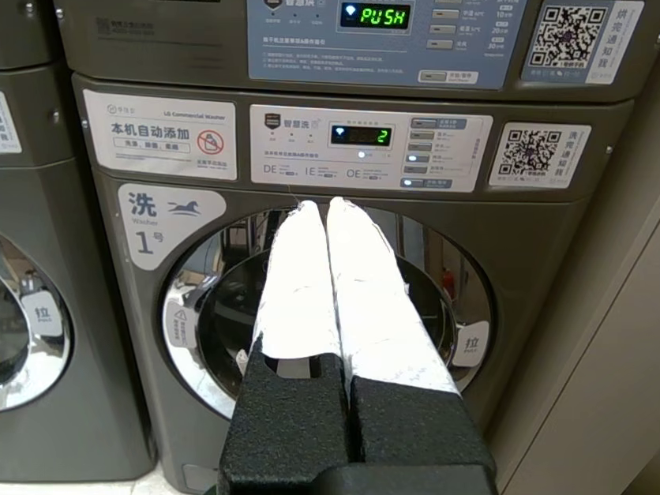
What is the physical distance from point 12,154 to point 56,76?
12.5cm

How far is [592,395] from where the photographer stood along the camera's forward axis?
0.93m

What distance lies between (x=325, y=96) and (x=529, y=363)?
2.162 feet

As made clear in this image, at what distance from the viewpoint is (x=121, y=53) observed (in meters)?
0.55

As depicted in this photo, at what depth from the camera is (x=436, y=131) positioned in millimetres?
614

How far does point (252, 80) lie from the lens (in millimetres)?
569

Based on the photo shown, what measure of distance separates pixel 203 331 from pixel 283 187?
0.32 m

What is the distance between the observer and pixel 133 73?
1.865ft

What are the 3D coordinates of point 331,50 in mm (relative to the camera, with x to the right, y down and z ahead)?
(1, -212, 549)

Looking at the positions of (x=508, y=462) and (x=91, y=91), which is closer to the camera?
(x=91, y=91)

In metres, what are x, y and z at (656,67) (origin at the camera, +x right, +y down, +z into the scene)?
(0.390, -0.217, 0.647)

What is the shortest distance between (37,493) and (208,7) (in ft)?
3.90

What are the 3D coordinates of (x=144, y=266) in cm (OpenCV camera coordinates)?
(-28.1, 2.8, 75.7)

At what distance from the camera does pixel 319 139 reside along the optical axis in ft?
2.02

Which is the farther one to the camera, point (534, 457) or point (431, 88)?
point (534, 457)

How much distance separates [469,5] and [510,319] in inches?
19.65

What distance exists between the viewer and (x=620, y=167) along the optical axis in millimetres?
722

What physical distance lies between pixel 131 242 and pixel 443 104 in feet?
1.53

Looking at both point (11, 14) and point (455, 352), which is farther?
point (455, 352)

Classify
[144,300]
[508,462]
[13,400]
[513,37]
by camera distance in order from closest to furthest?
[513,37] → [144,300] → [13,400] → [508,462]

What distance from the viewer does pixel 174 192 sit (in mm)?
670

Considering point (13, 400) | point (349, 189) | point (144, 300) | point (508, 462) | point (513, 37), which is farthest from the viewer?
point (508, 462)

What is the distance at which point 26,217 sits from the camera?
0.71 m
